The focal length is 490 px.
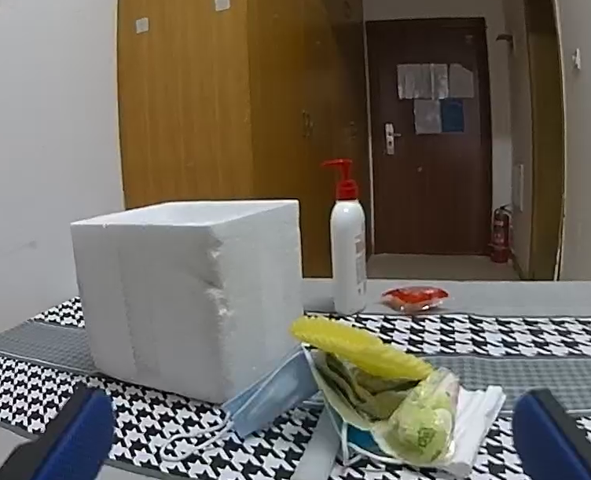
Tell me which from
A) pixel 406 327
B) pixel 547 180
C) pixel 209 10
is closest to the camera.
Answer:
pixel 406 327

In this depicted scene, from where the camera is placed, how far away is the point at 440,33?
3.695 metres

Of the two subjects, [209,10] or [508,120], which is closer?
[209,10]

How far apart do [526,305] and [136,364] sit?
0.494m

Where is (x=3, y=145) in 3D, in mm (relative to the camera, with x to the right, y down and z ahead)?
(-911, -298, 1284)

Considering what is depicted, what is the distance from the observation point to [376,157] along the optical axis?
406.9 centimetres

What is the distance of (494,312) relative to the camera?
1.916ft

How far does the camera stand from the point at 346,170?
615mm

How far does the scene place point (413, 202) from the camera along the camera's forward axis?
4.041 metres

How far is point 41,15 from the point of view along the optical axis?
136.7cm

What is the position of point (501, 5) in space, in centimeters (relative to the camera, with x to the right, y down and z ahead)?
(173.0, -201.2, 347.3)

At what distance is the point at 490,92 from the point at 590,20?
2.363 m

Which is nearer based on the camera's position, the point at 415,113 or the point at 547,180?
the point at 547,180

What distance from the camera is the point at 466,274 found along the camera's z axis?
3434 mm

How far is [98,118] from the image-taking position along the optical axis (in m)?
1.716

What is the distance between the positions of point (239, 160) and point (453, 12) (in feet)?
9.674

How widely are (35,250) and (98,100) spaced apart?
2.107 ft
